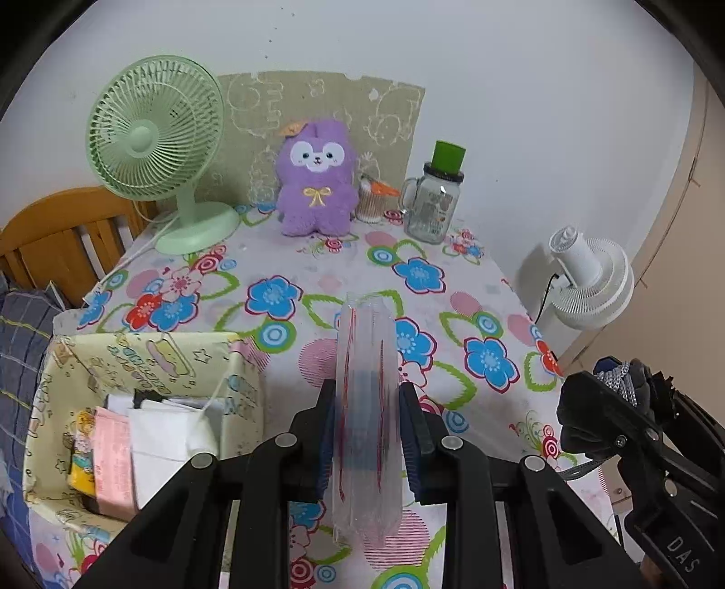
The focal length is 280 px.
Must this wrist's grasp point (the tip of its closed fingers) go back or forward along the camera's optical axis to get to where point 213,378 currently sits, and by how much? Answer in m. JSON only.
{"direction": "forward", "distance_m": 0.065}

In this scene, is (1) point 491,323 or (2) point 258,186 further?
(2) point 258,186

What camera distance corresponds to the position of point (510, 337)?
35.7 centimetres

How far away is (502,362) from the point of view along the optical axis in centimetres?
32.3

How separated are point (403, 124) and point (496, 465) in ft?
1.866

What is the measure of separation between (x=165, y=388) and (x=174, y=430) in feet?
0.267

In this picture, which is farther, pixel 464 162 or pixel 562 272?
pixel 562 272

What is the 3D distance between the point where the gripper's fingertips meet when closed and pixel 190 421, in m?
0.114

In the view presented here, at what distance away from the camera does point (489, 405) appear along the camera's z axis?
10.86 inches

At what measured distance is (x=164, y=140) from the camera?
22.0 centimetres

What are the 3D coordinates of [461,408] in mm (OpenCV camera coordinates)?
(101, 97, 269)

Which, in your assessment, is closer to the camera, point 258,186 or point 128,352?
point 128,352

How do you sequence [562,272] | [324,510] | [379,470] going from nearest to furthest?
[379,470]
[324,510]
[562,272]

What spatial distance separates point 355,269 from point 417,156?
1.007 ft

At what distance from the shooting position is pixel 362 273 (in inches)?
15.81

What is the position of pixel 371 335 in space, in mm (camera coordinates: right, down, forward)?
(3, 8, 115)

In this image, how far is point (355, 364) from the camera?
10.9 centimetres

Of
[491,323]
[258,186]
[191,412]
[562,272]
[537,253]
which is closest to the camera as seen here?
[191,412]

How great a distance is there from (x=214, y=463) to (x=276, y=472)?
21 mm

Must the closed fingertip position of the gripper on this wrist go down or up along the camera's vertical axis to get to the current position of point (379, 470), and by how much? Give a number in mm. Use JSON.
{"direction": "down", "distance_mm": 25}

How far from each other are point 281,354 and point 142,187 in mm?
304

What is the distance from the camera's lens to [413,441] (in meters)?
0.082

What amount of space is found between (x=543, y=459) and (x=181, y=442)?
183 millimetres

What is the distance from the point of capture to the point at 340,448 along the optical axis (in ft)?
0.323

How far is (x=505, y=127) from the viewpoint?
45.3cm

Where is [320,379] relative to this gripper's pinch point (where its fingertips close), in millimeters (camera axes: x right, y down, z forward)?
(-45, 29, 141)

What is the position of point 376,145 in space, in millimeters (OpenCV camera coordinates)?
(22, -339, 478)
